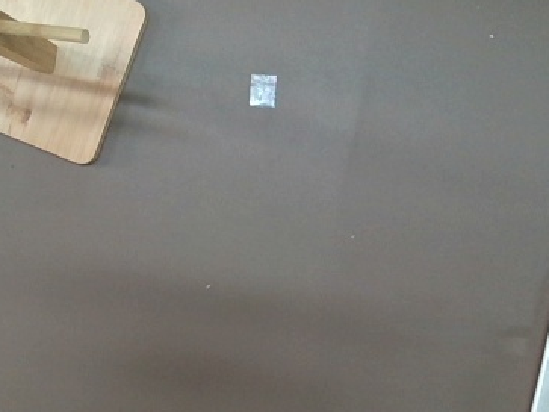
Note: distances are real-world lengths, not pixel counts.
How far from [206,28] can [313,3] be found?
4.00 inches

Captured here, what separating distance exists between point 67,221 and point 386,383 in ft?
1.142

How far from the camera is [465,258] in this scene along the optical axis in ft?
1.864

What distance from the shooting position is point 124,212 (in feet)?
1.827

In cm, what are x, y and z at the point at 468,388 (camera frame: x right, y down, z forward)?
(18.8, 17.8, 57.3)

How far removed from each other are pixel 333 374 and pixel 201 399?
0.132 m

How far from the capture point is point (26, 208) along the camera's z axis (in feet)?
1.818

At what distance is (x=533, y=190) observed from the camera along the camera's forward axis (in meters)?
0.567

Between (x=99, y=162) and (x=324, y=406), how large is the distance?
0.322 meters

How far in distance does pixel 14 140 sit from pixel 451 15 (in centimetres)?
42.6

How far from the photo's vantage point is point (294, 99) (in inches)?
21.92

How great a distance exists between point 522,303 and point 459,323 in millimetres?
63

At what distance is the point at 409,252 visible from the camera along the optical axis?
1.858 ft

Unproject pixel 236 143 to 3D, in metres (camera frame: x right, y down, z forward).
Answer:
(-0.036, -0.059, 0.557)

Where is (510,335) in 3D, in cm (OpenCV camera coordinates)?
(22.7, 12.5, 57.3)

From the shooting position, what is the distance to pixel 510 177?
56.6cm

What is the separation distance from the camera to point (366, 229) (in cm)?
56.4

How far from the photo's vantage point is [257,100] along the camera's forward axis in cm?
55.6
